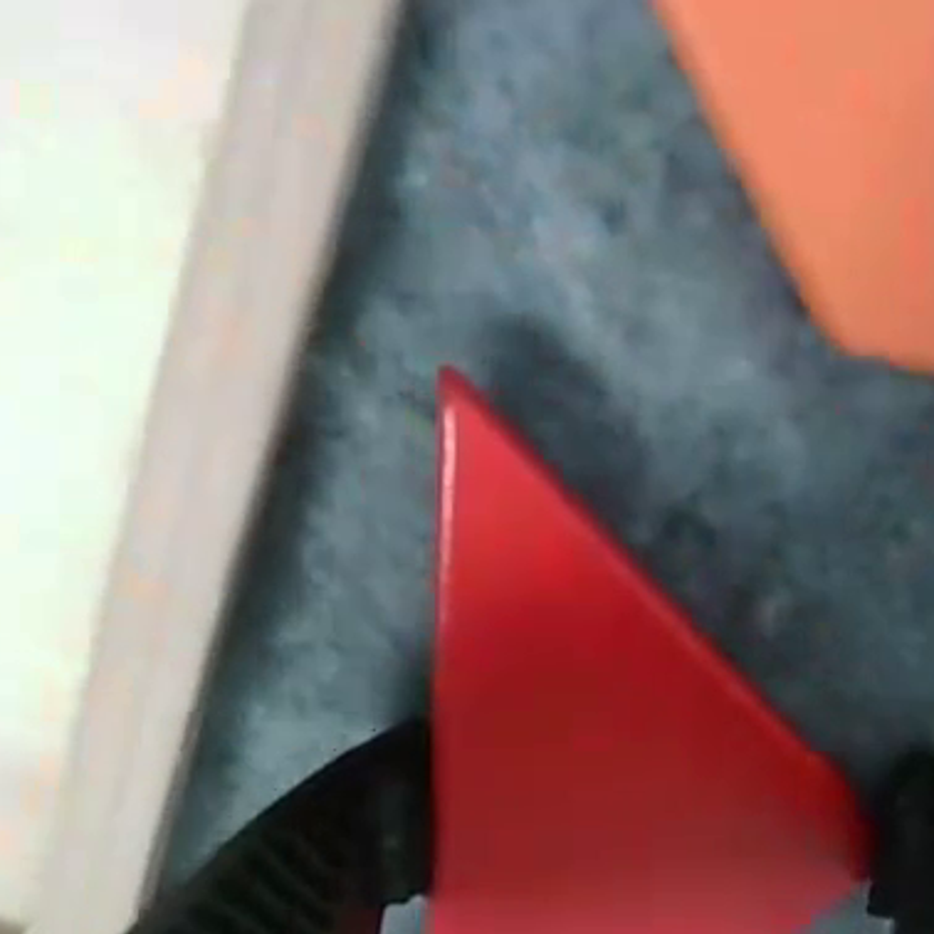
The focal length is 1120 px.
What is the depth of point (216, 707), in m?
0.121
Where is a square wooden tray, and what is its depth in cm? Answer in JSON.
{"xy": [21, 359], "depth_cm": 10.5}
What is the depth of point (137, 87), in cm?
9.5
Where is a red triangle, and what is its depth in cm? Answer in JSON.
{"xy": [641, 828], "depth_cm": 11.6}
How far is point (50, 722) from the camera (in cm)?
11.9
